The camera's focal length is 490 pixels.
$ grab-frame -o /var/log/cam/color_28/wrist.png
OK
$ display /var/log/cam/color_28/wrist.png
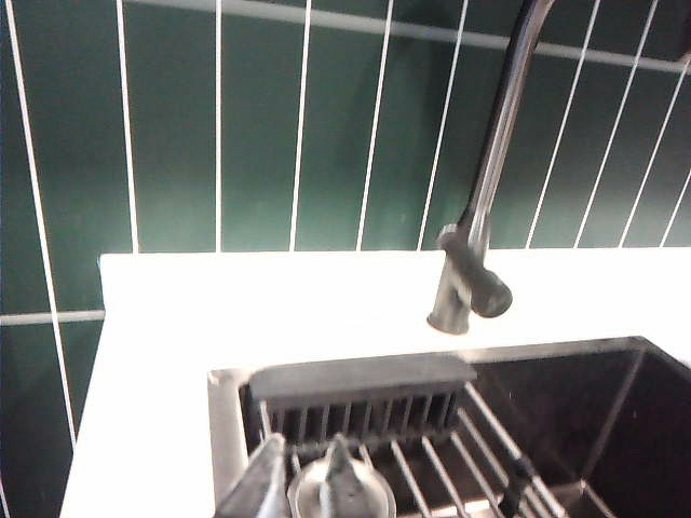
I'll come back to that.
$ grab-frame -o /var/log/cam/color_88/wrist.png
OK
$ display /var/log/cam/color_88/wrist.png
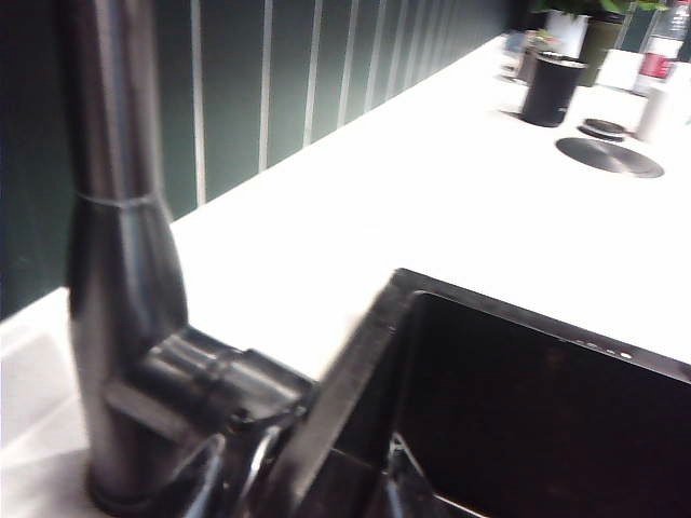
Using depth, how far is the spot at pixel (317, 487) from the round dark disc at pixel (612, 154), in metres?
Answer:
0.726
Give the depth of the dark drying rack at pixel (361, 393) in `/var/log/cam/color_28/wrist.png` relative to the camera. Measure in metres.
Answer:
0.431
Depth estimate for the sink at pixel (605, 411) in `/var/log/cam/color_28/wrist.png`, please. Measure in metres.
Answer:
0.581
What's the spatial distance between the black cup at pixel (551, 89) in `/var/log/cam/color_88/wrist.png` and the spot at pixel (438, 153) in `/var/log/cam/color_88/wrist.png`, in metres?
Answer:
0.296
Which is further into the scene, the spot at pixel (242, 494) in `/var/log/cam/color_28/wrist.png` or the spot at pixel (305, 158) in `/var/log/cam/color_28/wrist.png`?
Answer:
spot at pixel (305, 158) in `/var/log/cam/color_28/wrist.png`
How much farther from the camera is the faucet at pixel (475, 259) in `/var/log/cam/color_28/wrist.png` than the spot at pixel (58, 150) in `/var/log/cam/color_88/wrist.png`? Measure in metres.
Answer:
0.212
